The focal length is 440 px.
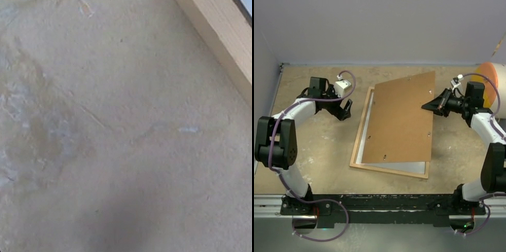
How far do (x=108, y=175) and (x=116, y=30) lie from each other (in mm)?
67

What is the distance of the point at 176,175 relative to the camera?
205 mm

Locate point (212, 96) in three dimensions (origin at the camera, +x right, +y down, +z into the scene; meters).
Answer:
(0.041, -0.014, 0.207)

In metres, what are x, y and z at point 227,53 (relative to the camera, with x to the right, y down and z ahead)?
(0.045, -0.032, 0.197)

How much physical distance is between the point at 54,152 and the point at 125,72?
0.161ft

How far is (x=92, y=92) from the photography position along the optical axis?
0.679 feet

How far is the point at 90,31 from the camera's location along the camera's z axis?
8.22 inches

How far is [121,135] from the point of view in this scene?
206mm

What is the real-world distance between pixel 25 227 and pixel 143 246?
0.182ft

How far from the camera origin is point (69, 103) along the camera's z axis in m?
0.207

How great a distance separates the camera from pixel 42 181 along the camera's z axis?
0.204 m

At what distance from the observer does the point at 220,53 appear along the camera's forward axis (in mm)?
203

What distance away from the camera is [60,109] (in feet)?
0.677

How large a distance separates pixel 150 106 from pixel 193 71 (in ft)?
0.084

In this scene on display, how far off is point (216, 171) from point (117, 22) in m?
0.082

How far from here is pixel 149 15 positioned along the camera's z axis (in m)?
0.210

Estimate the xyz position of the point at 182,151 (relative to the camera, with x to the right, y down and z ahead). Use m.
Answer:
(0.027, 0.012, 0.206)
